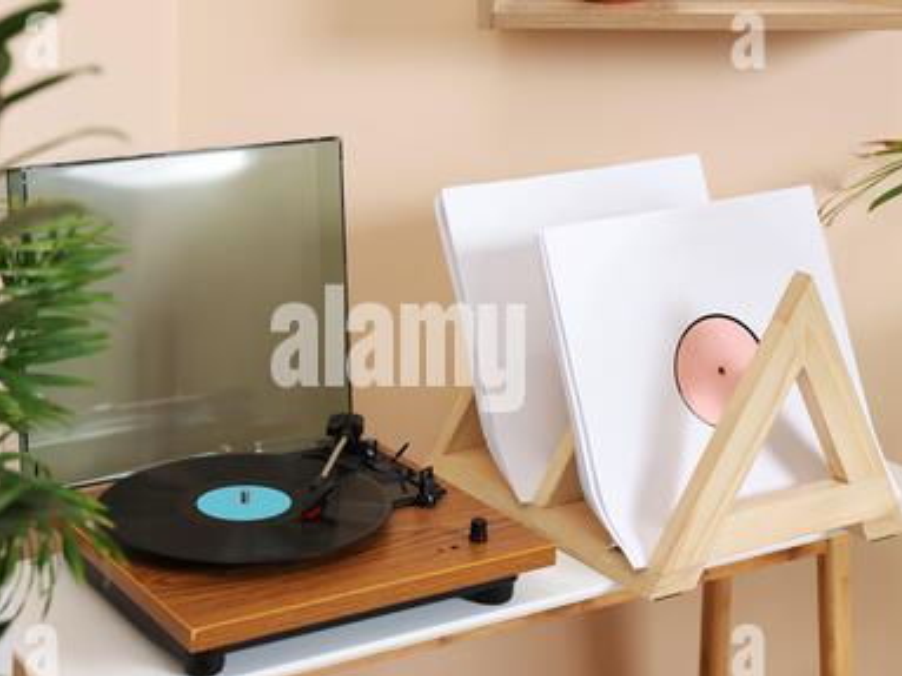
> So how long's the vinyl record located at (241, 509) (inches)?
11.2 in
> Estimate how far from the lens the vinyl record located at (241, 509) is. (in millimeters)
2639 mm
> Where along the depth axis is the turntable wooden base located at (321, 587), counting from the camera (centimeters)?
252.3 cm
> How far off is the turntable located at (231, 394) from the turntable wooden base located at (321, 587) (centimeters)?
42.6 cm
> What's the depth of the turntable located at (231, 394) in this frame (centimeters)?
289.0 cm
